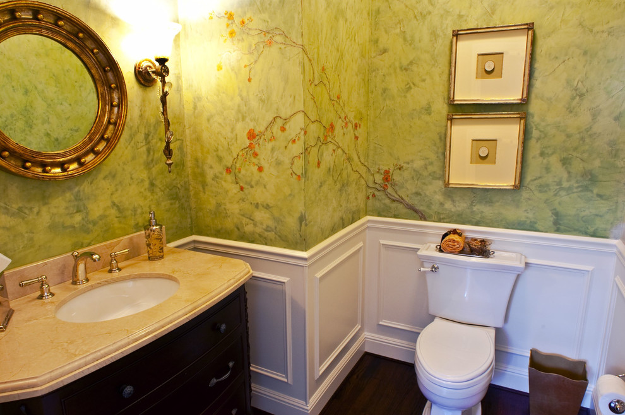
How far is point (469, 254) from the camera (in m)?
1.956
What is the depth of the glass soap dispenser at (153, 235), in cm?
162.1
